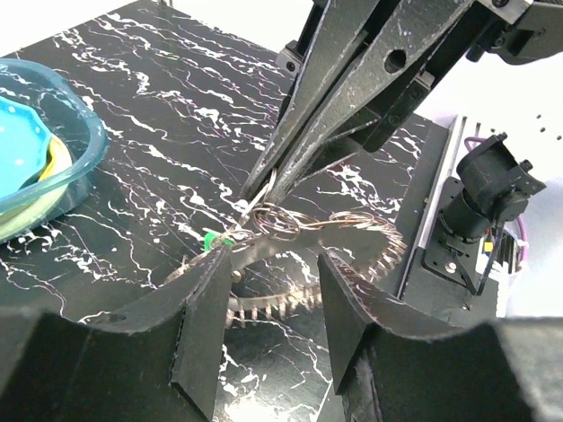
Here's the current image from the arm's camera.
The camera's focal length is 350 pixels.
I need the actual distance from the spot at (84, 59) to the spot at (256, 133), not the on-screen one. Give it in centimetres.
Roughly 34.5 centimetres in a straight line.

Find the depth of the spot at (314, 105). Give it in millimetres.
143 millimetres.

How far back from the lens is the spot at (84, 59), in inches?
Estimated at 24.5 inches.

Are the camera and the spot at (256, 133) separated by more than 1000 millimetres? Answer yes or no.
no

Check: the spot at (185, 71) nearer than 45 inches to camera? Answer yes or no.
yes

